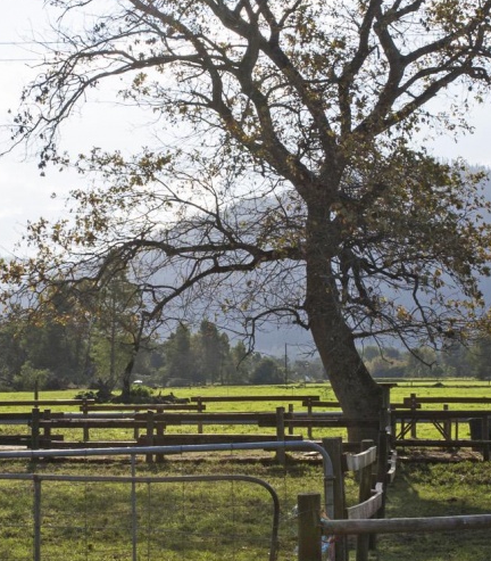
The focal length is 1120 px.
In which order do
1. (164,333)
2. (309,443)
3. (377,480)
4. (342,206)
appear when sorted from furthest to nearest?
1. (164,333)
2. (342,206)
3. (377,480)
4. (309,443)

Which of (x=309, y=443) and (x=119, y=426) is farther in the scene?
(x=119, y=426)

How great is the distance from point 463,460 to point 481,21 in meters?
8.68

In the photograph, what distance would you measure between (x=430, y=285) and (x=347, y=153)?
290cm

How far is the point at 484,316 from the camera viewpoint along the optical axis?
69.8 ft

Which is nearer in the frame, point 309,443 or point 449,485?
point 309,443

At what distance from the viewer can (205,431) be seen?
32.2 meters

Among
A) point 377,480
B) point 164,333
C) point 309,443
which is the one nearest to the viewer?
point 309,443

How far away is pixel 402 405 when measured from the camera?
30.5 m

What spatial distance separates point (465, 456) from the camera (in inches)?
933

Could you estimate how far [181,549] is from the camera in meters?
13.2

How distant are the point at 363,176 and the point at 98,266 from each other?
207 inches

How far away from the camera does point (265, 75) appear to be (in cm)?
2221

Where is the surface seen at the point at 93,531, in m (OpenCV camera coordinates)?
(-1.88, 3.11, 13.66)

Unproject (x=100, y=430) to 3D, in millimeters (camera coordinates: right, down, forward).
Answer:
(-4389, 4547, 33540)

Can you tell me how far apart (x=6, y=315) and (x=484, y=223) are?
30.1ft

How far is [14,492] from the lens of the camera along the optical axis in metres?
19.1

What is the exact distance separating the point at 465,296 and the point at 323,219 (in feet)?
9.84

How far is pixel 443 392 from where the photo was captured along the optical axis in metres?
69.3

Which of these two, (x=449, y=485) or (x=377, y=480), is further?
(x=449, y=485)

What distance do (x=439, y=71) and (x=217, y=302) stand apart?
630 centimetres

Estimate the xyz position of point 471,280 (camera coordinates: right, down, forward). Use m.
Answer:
(4.01, 0.01, 20.21)

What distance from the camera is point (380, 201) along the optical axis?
64.7 feet
